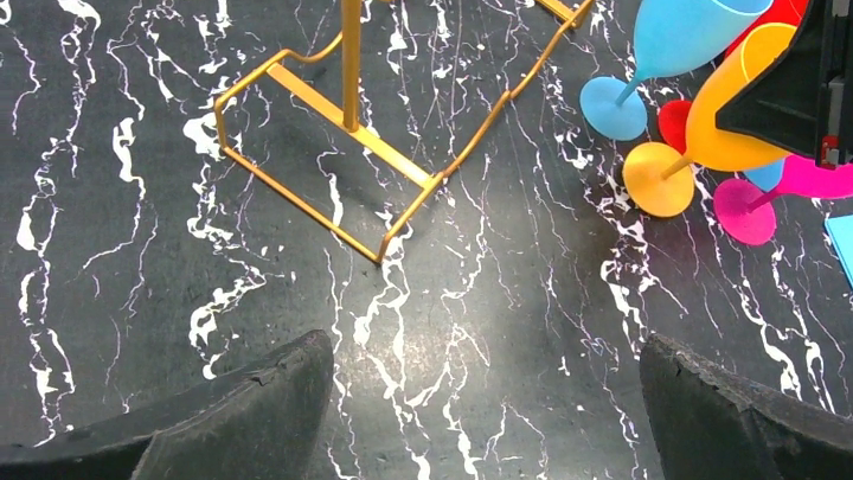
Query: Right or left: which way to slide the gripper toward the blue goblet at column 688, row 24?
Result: right
